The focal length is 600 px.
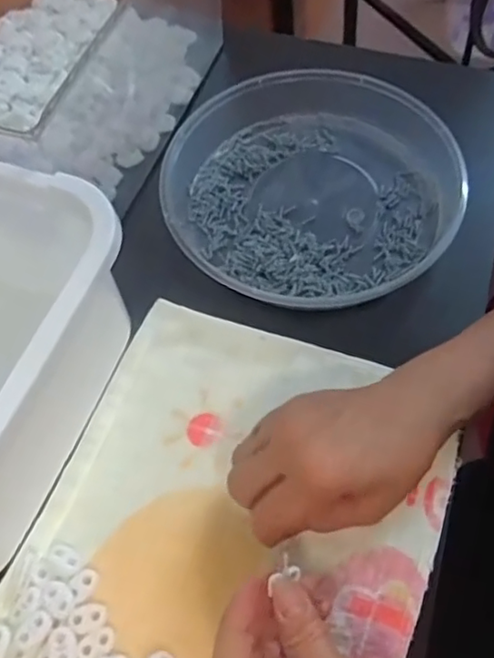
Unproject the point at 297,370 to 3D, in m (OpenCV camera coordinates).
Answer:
(0.037, 0.029, 0.426)

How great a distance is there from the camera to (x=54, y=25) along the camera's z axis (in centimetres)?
57.3

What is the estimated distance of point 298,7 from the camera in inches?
57.17

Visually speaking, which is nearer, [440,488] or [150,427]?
[440,488]

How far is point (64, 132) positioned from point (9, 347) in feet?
0.617

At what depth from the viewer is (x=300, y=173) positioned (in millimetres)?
514

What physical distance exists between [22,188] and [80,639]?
0.880 feet

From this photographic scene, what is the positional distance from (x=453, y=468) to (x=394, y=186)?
0.242 meters

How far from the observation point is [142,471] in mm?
407

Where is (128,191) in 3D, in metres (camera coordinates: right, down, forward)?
(-0.098, -0.117, 0.527)

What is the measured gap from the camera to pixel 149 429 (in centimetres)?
41.9

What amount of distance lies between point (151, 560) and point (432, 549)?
17.4cm

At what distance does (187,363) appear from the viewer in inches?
17.20

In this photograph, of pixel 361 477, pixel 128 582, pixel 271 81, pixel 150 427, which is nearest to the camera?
pixel 361 477

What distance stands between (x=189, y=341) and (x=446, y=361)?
185 mm

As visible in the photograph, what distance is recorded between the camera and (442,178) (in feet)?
1.592

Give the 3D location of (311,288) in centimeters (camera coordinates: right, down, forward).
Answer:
(5.0, -3.1, 45.1)

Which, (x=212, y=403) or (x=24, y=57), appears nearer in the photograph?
(x=212, y=403)

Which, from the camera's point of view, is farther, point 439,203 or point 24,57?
point 24,57

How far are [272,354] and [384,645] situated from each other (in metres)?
0.199

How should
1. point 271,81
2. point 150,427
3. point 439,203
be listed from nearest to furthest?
point 150,427 → point 439,203 → point 271,81

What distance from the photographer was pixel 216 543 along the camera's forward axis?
38.2 centimetres

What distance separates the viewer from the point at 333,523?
0.331 meters
